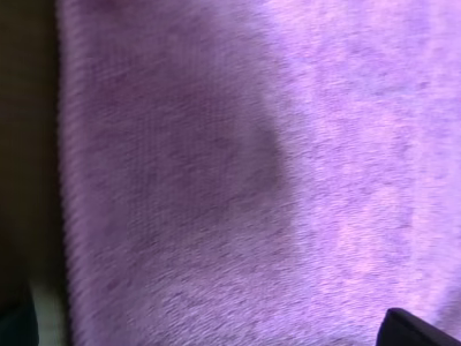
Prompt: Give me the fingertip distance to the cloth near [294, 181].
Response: Approx. 2.8 inches

